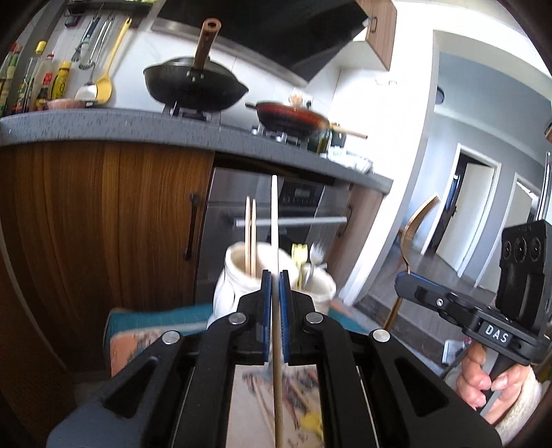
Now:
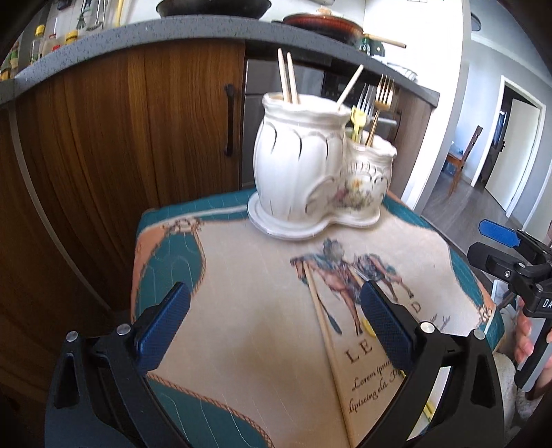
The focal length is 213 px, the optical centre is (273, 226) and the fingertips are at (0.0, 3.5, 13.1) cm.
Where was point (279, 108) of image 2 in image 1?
[237, 278]
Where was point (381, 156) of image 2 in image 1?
[319, 302]
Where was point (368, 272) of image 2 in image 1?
[305, 382]
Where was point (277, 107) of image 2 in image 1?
[238, 276]
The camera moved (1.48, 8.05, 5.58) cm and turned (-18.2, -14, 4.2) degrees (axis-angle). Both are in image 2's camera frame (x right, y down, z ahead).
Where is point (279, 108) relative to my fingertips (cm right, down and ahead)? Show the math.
Same point in image 1: (237, 278)
Lens distortion: too large to triangulate
Depth ≈ 15.4 cm
Right of the camera ≈ 0.5 cm
Down from the camera ≈ -9.6 cm
From the fingertips = (right, down, depth) - fingertips = (0.5, -9.6, 15.4) - (0.0, 3.5, 13.1) = (0.5, -13.1, 2.3) cm
Between the fingers? no
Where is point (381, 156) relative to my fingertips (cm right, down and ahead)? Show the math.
Same point in image 1: (319, 302)
Lens distortion: too large to triangulate
Depth ≈ 19.5 cm
Right of the camera ≈ 11.4 cm
Down from the camera ≈ -7.3 cm
From the fingertips = (right, down, depth) - fingertips = (11.4, -7.3, 19.5) - (0.0, 3.5, 13.1) = (11.4, -10.8, 6.4) cm
Between the fingers? no
